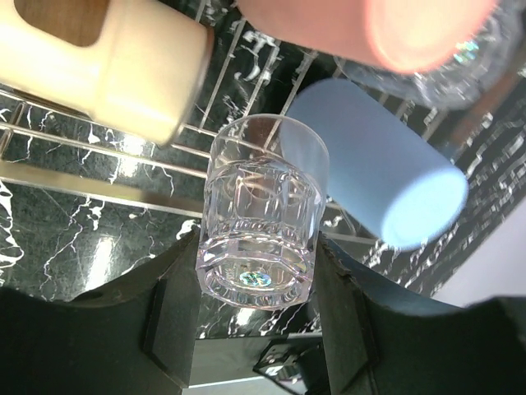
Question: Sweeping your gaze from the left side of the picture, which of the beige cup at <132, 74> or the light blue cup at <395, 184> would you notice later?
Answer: The light blue cup.

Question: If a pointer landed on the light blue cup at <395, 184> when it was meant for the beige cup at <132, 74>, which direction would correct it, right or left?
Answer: Left.

